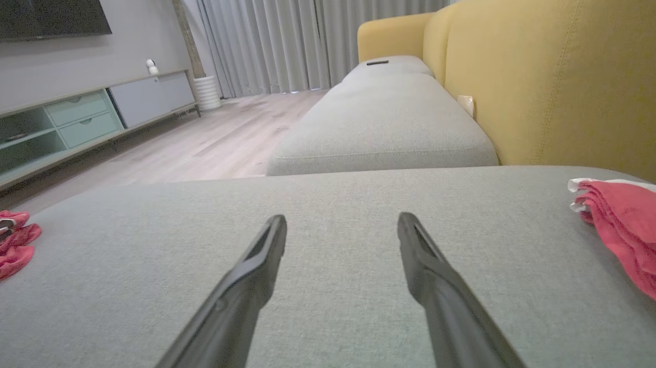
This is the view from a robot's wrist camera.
- How far off is pixel <392, 150> from whoever took this picture? Use centimeters.
- Close to 62 cm.
- Depth reading at pixel <95, 111>? Use centimeters.
- Around 204 cm.
- Find the depth of pixel <168, 37>. Use centimeters.
- 320 cm or so.
- which is deeper pixel <51, 157> or pixel <376, 184>
- Pixel <51, 157>, by depth.
- Could you estimate how far pixel <488, 196> is from the camera? Use centimeters.
- Estimated at 34 cm.
- How far are pixel <168, 37> and pixel <93, 102> from each other? Use centimeters.
- The distance is about 157 cm.
